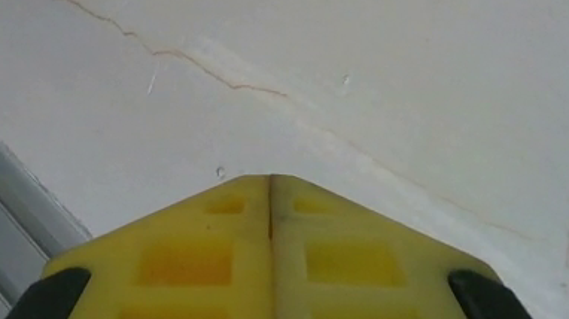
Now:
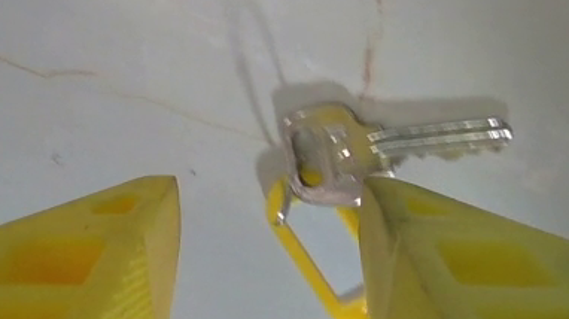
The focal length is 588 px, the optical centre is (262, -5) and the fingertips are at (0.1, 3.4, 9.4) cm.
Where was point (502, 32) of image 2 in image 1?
out of view
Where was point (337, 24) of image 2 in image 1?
[567, 101]
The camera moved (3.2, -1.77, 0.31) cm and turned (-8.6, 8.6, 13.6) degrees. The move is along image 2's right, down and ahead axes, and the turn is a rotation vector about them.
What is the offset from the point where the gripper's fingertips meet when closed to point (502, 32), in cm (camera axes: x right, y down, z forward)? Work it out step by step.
Same point in image 1: out of view, so can't triangulate
Estimated depth ≈ 12.6 cm
Right of the camera = (x − centre x) × depth / focal length = (502 − 262) × 12.6 / 588 = 5.1 cm
Down from the camera = (y − centre y) × depth / focal length = (32 − (-5)) × 12.6 / 588 = 0.8 cm
From the fingertips = (right, down, depth) − fingertips = (5.1, 0.8, 12.6) − (0.1, 3.4, 9.4) = (5.0, -2.6, 3.2) cm
Is that point where the fingertips would close? no
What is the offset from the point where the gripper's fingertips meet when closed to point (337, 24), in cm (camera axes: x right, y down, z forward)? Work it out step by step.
Same point in image 1: (567, 101)
Lens distortion: small
Corrected for the turn = (567, 101) rotated by (8.6, -8.6, -13.6) degrees = (466, -51)
Shift in x = 466 − 337 = 129 px
Pixels from centre = 466 − 262 = 204 px
Depth = (focal length × move right − pixels from centre × move ahead) / shift = (588 × 3.2 − 204 × 0.31) / 129 = (1881.6 − 63.24) / 129 = 1818.36 / 129 = 14.1 cm
Right of the camera = (x − centre x) × depth / focal length = (337 − 262) × 14.1 / 588 = 1.8 cm
Down from the camera = (y − centre y) × depth / focal length = (24 − (-5)) × 14.1 / 588 = 0.7 cm
From the fingertips = (right, down, depth) − fingertips = (1.8, 0.7, 14.1) − (0.1, 3.4, 9.4) = (1.7, -2.7, 4.7) cm
Is that point where the fingertips would close? no
